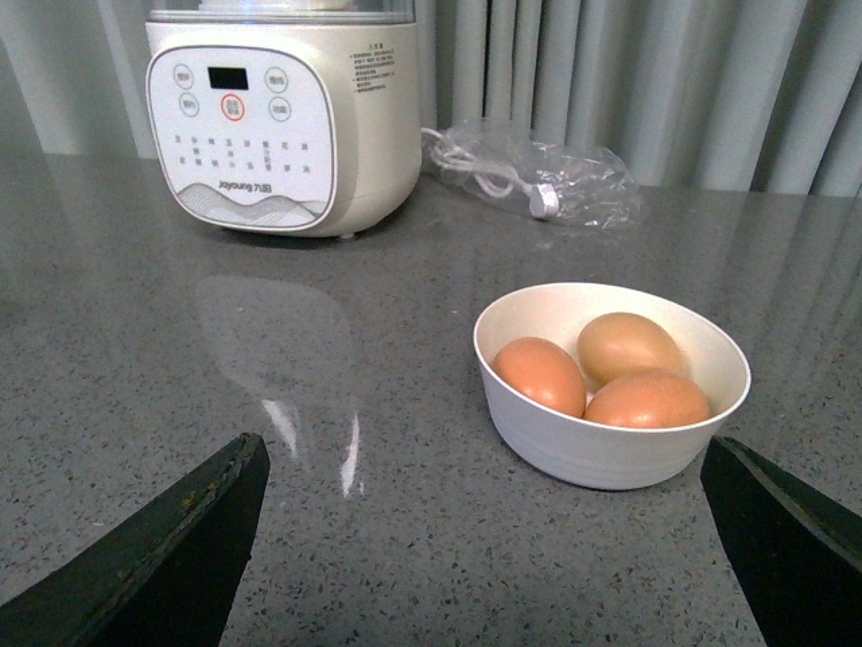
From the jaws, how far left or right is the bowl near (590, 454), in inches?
right: 2.1

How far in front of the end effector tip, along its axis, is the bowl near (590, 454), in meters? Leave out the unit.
0.080

